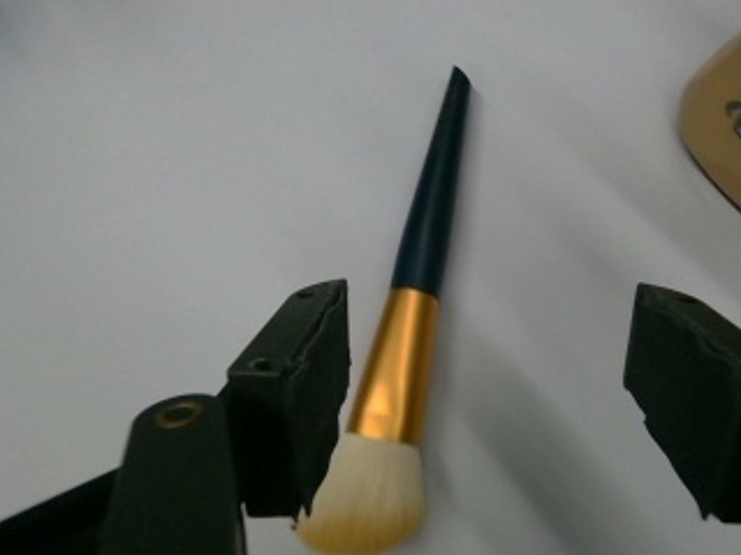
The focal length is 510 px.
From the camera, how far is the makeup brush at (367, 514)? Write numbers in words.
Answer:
five inches
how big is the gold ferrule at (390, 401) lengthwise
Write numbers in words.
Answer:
two inches
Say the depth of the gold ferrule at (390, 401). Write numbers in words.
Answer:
six inches
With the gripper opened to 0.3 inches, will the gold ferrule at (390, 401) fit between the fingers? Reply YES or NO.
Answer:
NO
